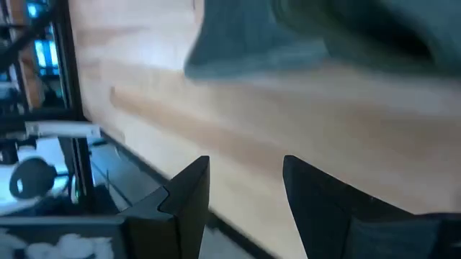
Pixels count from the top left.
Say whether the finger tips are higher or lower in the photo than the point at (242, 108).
lower
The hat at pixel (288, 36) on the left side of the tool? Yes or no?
no
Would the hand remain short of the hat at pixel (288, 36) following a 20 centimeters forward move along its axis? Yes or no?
no
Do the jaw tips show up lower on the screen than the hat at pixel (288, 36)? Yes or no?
yes
